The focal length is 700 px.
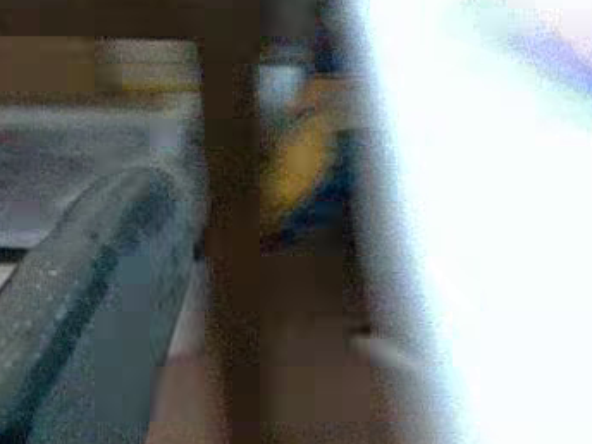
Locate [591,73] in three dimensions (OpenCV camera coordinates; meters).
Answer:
(0.125, -0.063, 0.280)

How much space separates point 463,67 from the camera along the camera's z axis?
292 millimetres

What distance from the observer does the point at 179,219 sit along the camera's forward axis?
0.098 m

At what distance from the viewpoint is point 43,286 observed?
0.072m

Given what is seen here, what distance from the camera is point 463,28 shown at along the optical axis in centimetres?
32.3

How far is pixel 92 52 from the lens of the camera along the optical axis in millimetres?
998

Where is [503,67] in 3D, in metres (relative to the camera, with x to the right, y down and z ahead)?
(0.090, -0.067, 0.293)

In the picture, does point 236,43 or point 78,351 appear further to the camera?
point 236,43

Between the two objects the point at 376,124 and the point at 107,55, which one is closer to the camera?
the point at 376,124

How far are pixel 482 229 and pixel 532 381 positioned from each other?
0.057 meters

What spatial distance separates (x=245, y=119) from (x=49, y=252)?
0.479m

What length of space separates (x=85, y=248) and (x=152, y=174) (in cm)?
2.1

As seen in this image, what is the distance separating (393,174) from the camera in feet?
0.861

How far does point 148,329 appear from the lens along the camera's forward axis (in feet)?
0.286

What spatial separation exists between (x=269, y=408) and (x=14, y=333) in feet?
2.556

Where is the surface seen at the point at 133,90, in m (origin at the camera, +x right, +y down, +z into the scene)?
(-0.238, -0.197, 1.059)

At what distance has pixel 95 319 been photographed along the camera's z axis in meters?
0.071

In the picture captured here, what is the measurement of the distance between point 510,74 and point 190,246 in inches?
8.80

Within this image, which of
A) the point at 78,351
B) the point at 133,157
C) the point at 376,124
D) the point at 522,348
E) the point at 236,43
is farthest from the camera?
the point at 133,157

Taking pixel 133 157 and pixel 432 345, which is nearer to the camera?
pixel 432 345

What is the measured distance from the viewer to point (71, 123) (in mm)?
1042

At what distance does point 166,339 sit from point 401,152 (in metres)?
0.178

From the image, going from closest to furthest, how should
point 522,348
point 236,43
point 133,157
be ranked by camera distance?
point 522,348 < point 236,43 < point 133,157
